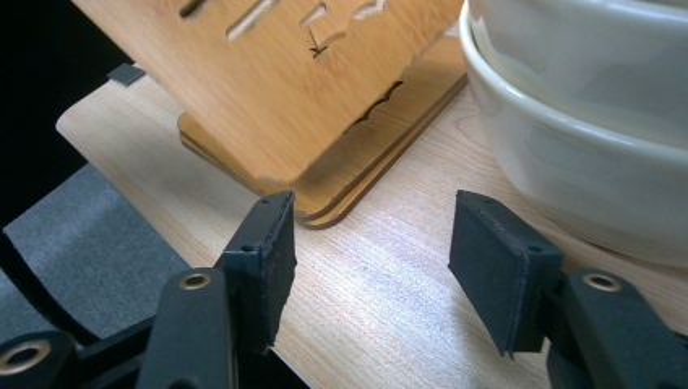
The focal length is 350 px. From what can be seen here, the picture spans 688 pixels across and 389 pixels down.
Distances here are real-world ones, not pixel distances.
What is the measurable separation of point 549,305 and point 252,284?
0.192ft

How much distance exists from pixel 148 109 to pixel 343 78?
0.631ft

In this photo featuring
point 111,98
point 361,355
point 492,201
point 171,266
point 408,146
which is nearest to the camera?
point 492,201

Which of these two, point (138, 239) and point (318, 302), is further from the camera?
point (138, 239)

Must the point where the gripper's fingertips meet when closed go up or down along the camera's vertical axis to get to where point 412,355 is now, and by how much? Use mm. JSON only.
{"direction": "down", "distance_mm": 44}

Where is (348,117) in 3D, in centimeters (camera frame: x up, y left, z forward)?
(3.2, -0.2, 14.7)

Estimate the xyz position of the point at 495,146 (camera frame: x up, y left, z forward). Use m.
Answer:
(0.014, -0.046, 0.105)

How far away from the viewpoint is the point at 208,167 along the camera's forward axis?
199mm

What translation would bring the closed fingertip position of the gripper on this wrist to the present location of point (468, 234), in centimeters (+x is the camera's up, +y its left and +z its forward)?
(-0.4, -2.3, -2.4)

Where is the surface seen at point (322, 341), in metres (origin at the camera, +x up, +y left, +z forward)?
(-0.051, 0.007, 0.121)

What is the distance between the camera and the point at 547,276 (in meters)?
0.069

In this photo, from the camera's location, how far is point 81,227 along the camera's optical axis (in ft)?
4.044

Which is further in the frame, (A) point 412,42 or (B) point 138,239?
(B) point 138,239

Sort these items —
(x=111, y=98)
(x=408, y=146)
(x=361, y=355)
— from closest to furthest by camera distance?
(x=361, y=355) < (x=408, y=146) < (x=111, y=98)

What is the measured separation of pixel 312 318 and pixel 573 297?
8.7 cm

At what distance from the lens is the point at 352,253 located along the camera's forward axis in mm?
139

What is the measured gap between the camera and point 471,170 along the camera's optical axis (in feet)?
0.485

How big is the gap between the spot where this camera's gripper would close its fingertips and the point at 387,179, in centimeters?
4.8

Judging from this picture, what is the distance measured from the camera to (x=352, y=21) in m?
0.145

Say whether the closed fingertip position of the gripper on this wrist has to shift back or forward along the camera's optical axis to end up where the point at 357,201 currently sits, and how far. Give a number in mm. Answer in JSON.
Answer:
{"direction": "forward", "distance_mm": 40}

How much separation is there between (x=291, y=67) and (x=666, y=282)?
0.144m

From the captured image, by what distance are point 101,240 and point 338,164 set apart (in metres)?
1.293

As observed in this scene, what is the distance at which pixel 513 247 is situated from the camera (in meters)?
0.072

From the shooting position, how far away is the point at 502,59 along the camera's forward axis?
7.9 centimetres

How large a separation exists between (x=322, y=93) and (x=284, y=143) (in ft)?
0.084

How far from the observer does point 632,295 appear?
0.061 m
